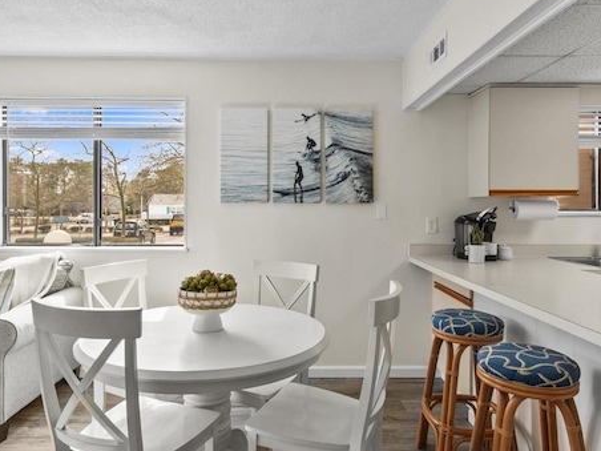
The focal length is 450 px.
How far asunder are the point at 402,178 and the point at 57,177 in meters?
2.65

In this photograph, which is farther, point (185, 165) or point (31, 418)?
point (185, 165)

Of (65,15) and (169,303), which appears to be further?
(169,303)

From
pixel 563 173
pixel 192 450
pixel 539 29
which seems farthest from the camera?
pixel 563 173

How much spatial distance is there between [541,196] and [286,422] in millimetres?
2363

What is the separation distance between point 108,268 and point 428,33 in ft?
7.76

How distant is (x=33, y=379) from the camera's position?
107 inches

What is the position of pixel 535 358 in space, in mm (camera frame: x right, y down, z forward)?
(812, 457, 1638)

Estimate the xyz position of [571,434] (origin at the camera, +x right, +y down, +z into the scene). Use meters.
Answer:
(0.87, 0.67, 1.54)

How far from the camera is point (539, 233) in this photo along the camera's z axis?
3.38 m

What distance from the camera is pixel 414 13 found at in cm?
251

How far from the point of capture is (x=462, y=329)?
85.1 inches

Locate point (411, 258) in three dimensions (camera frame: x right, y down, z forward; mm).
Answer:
(799, 234, 3324)

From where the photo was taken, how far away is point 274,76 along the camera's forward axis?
331 centimetres

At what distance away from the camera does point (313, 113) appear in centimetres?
331

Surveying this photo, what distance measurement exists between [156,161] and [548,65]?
2692mm

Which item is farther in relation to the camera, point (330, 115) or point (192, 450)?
point (330, 115)

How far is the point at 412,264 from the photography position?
3419 millimetres

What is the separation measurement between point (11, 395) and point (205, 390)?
1.57 metres

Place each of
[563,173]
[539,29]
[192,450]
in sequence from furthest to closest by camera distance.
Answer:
[563,173], [539,29], [192,450]

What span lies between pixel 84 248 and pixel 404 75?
2.71m

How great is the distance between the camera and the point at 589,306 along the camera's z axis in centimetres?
171

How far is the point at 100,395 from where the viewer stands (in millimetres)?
2255
